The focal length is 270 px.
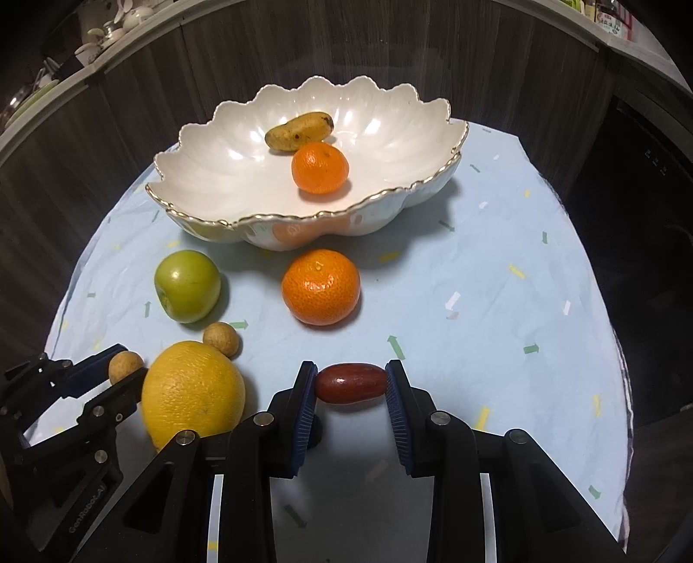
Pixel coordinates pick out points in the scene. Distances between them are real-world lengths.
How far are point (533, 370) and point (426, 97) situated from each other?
57.2 cm

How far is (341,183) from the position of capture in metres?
0.202

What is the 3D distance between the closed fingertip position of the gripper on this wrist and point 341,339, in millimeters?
30

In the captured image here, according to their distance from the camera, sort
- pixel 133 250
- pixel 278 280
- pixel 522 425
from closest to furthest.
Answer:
pixel 522 425 → pixel 278 280 → pixel 133 250

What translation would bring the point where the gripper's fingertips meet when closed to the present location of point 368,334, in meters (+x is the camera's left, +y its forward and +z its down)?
(-0.010, 0.027, -0.015)

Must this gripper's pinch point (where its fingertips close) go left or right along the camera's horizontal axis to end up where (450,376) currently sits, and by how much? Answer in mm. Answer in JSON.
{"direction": "right", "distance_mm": 56}

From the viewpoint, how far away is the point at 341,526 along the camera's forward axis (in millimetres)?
99

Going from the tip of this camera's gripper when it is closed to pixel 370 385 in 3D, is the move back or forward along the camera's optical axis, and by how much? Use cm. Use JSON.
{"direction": "back", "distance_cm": 2.0}

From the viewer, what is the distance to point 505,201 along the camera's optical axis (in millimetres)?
212

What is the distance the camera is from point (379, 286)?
17.2cm

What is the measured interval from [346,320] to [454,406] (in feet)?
0.266

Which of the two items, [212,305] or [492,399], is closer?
[492,399]

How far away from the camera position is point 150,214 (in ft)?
0.743

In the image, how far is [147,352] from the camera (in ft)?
0.493

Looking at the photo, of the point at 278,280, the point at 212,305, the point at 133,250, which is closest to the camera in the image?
the point at 212,305

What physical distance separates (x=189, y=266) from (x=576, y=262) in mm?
294

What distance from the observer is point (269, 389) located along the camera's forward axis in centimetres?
14.1

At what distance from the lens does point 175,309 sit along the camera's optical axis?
14.0cm

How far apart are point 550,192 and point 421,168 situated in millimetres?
156

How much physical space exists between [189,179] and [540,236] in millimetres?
327

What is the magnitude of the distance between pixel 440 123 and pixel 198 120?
66.6 cm

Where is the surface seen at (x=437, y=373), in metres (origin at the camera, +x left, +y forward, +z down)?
(-0.049, 0.141, 0.043)

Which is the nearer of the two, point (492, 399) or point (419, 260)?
point (492, 399)

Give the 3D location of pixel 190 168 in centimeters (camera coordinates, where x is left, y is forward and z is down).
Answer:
(16.1, 20.9, -13.1)

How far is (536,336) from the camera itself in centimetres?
14.5

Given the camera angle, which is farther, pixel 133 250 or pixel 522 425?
pixel 133 250

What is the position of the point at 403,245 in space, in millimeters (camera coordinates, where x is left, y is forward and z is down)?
(-38, 189, -38)
